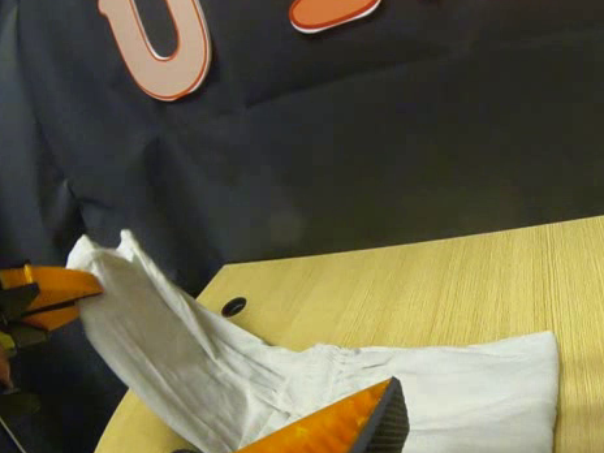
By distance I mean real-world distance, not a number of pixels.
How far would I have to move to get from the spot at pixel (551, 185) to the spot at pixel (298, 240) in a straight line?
442 mm.

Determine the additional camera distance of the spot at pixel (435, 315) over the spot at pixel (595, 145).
102 mm.

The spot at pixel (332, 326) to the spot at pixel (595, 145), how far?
438 mm.

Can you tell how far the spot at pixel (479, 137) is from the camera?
451 mm.

